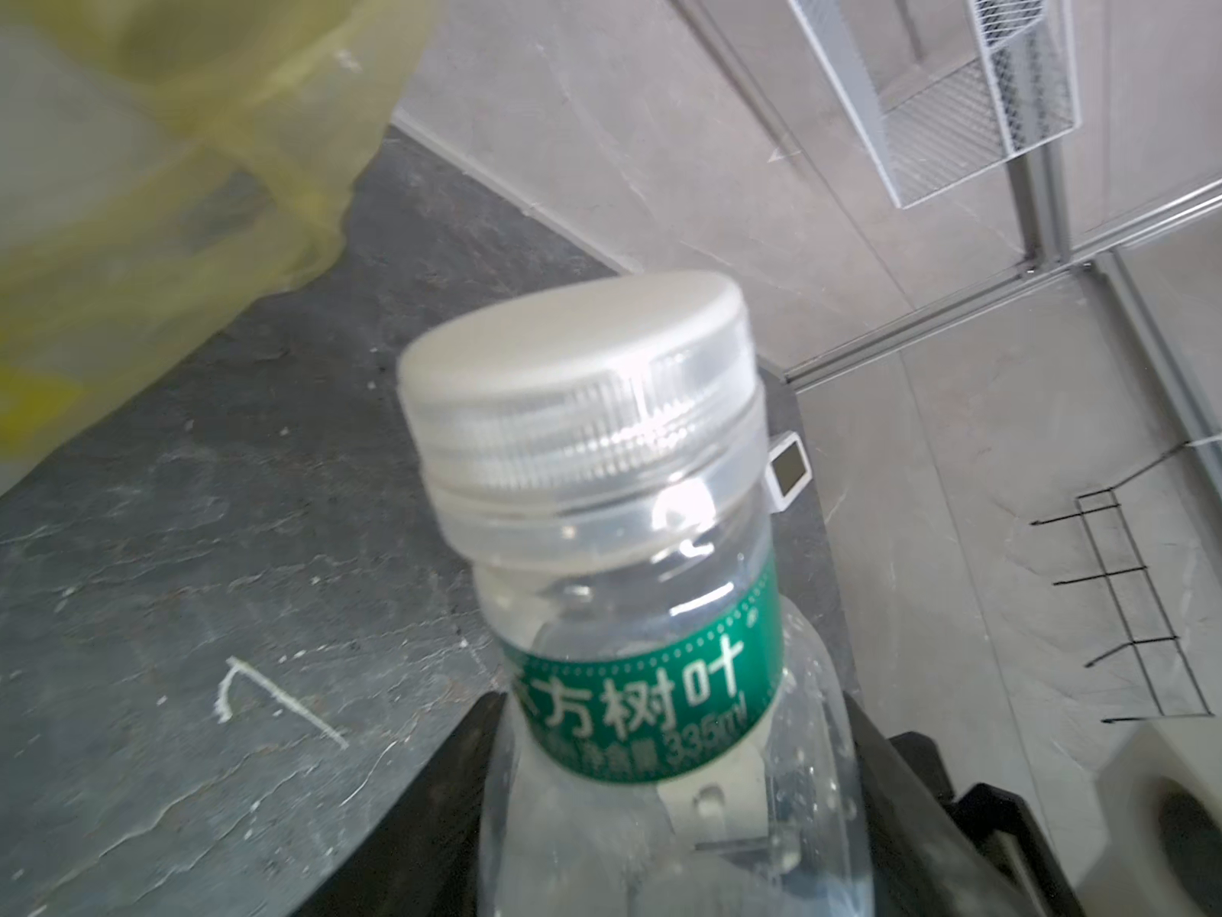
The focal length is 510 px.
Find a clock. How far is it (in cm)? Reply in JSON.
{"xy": [789, 477], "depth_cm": 68.6}
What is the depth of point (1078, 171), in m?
0.607
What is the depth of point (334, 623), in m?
0.276
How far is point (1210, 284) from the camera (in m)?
0.642
